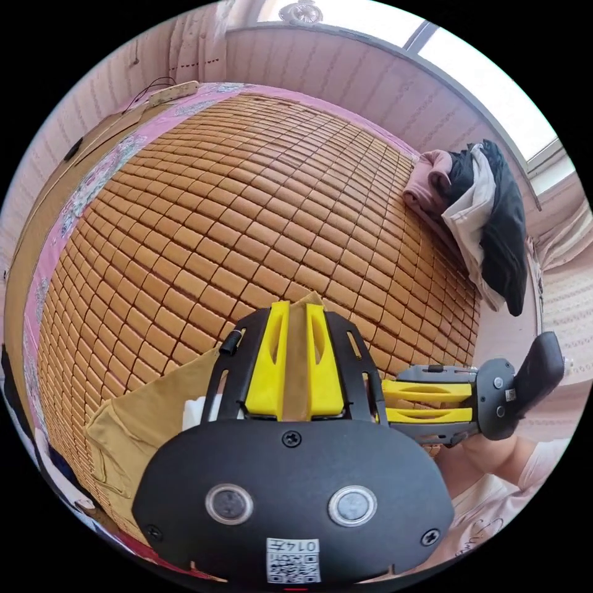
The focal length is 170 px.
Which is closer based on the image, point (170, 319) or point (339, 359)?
point (339, 359)

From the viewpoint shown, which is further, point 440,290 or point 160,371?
point 440,290

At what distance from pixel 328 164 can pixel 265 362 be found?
0.312 metres

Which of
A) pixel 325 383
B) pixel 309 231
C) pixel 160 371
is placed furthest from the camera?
pixel 309 231

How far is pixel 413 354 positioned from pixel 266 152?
14.70 inches

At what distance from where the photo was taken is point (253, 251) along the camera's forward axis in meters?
0.182

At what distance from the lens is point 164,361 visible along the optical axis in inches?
5.58

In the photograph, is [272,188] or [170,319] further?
[272,188]

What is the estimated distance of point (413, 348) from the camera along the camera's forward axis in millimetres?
200

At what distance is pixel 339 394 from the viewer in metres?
0.065

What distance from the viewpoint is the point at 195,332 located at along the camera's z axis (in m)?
0.155

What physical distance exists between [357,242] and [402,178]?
0.248m

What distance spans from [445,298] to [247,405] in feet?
1.051

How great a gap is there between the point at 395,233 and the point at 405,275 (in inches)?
2.67

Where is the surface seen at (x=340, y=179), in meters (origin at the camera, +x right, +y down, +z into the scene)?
(0.065, -0.195, 0.231)

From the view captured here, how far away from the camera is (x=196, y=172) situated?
18.6 cm

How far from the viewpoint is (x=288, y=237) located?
19.5 centimetres

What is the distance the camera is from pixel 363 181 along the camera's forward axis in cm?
24.2

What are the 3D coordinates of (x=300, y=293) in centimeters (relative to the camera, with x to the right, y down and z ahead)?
(0.1, -1.0, 18.3)

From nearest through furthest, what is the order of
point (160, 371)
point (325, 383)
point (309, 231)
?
point (325, 383) < point (160, 371) < point (309, 231)

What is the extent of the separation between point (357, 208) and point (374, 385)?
239 millimetres

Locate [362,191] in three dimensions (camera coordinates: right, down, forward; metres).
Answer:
(0.101, -0.179, 0.235)

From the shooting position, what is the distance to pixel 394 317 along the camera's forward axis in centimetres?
20.1
